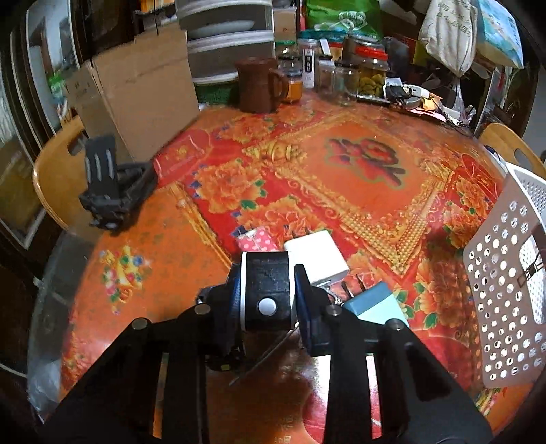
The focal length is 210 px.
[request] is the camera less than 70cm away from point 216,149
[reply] Yes
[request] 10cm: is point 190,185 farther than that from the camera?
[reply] Yes
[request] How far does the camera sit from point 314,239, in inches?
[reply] Somewhere near 7.0in.
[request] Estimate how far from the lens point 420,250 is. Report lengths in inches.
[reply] 7.6in, roughly.
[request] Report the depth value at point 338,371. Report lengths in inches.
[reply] Roughly 1.8in from the viewpoint.
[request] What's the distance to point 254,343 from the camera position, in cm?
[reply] Estimated at 15.2cm.
